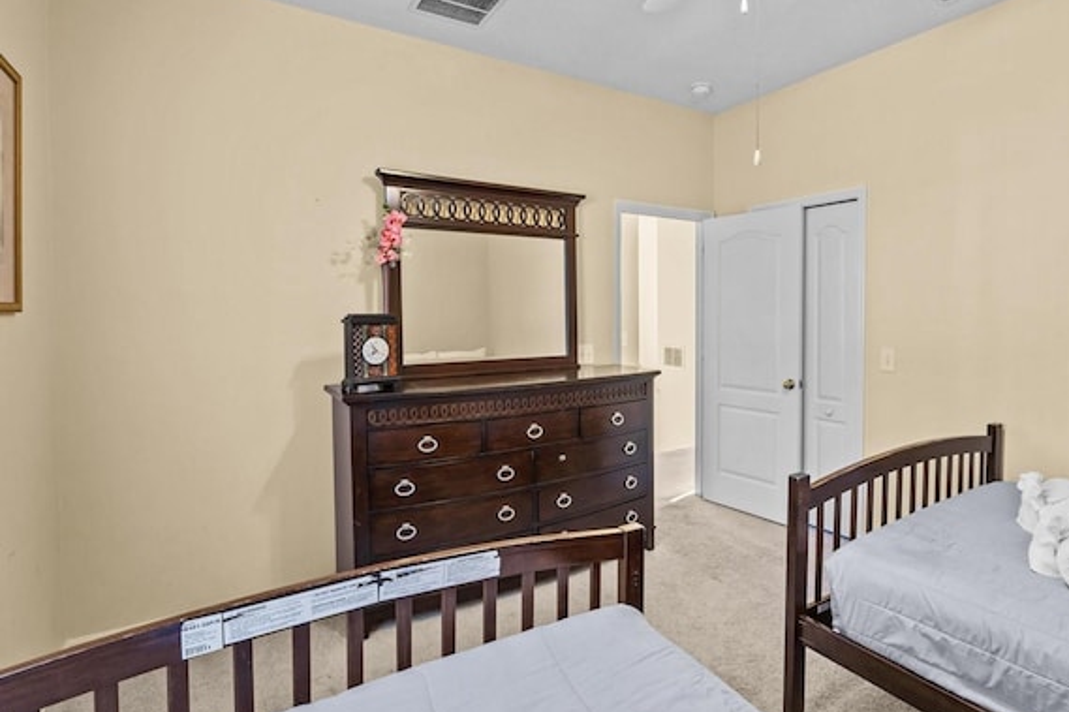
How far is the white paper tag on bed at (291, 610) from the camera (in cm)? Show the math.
Opposite edges: (222, 630), (379, 586)
Actual size ≈ 31.4 cm
Size in the image = √((379 - 222)² + (630 - 586)²) = 163 px
Focal length ≈ 600 px
Distance from the camera = focal length × actual size / size in the image = 600 × 31.4 / 163 = 115.6 cm
